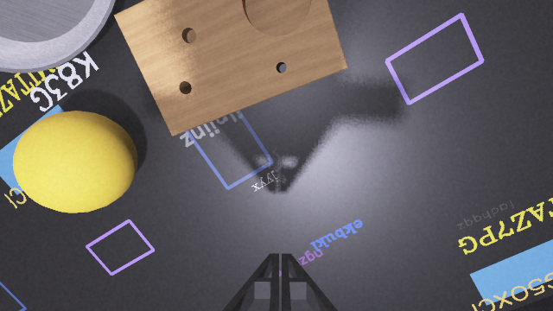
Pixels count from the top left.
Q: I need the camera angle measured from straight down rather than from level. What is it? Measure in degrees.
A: 17
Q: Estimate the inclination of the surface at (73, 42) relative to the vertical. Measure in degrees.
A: 65
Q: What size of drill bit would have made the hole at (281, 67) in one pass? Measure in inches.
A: 0.2
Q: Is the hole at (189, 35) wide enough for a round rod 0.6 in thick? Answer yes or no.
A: No.
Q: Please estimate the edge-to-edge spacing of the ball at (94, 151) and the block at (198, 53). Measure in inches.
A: 1.0
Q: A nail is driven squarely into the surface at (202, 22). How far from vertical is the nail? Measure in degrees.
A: 0
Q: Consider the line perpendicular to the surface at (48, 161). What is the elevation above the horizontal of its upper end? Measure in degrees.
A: 67
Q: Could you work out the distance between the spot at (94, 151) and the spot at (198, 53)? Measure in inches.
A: 2.8
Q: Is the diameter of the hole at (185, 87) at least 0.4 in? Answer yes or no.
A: No.
